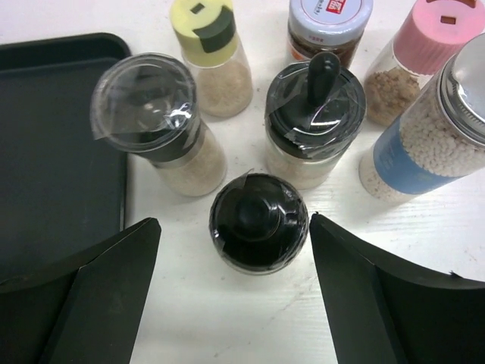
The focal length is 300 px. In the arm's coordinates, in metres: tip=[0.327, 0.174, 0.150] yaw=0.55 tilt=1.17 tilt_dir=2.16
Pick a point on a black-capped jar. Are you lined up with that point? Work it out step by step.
Black-capped jar: pixel (259, 221)
Spot straight below the gripper: (234, 224)
Error right in the image: about 0.013 m
Error up in the image: about 0.002 m
Image right, in the arm's axes = (cos(yaw), sin(yaw)) = (cos(0.55), sin(0.55)) = (0.853, 0.523)
Image up, in the arm's axes = (-sin(yaw), cos(yaw)) = (-0.523, 0.853)
Move = error right * image right + error up * image up = 0.013 * (0.853, 0.523) + 0.002 * (-0.523, 0.853) = (0.010, 0.009) m
Goal = tip + move = (0.327, 0.174) + (0.010, 0.009) = (0.337, 0.183) m
Length of the move = sqrt(0.010^2 + 0.009^2) = 0.013 m
Lined up (within 0.02 m)? 0.013 < 0.02, so yes
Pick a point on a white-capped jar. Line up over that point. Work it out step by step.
White-capped jar: pixel (330, 15)
Spot straight below the gripper: (234, 224)
Error right in the image: about 0.067 m
Error up in the image: about 0.156 m
Image right, in the arm's axes = (cos(yaw), sin(yaw)) = (cos(0.55), sin(0.55)) = (0.853, 0.523)
Image up, in the arm's axes = (-sin(yaw), cos(yaw)) = (-0.523, 0.853)
Move = error right * image right + error up * image up = 0.067 * (0.853, 0.523) + 0.156 * (-0.523, 0.853) = (-0.024, 0.168) m
Goal = tip + move = (0.327, 0.174) + (-0.024, 0.168) = (0.303, 0.342) m
Length of the move = sqrt((-0.024)^2 + 0.168^2) = 0.170 m
Lined up already (within 0.02 m)? 0.170 >= 0.02, so no
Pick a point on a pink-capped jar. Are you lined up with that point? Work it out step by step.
Pink-capped jar: pixel (448, 33)
Spot straight below the gripper: (234, 224)
Error right in the image: about 0.138 m
Error up in the image: about 0.123 m
Image right, in the arm's axes = (cos(yaw), sin(yaw)) = (cos(0.55), sin(0.55)) = (0.853, 0.523)
Image up, in the arm's axes = (-sin(yaw), cos(yaw)) = (-0.523, 0.853)
Move = error right * image right + error up * image up = 0.138 * (0.853, 0.523) + 0.123 * (-0.523, 0.853) = (0.053, 0.177) m
Goal = tip + move = (0.327, 0.174) + (0.053, 0.177) = (0.380, 0.351) m
Length of the move = sqrt(0.053^2 + 0.177^2) = 0.185 m
Lined up (within 0.02 m)? 0.185 >= 0.02, so no
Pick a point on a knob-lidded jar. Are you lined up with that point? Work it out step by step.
Knob-lidded jar: pixel (314, 98)
Spot straight below the gripper: (234, 224)
Error right in the image: about 0.046 m
Error up in the image: about 0.073 m
Image right, in the arm's axes = (cos(yaw), sin(yaw)) = (cos(0.55), sin(0.55)) = (0.853, 0.523)
Image up, in the arm's axes = (-sin(yaw), cos(yaw)) = (-0.523, 0.853)
Move = error right * image right + error up * image up = 0.046 * (0.853, 0.523) + 0.073 * (-0.523, 0.853) = (0.001, 0.086) m
Goal = tip + move = (0.327, 0.174) + (0.001, 0.086) = (0.328, 0.260) m
Length of the move = sqrt(0.001^2 + 0.086^2) = 0.086 m
Lined up (within 0.02 m)? 0.086 >= 0.02, so no
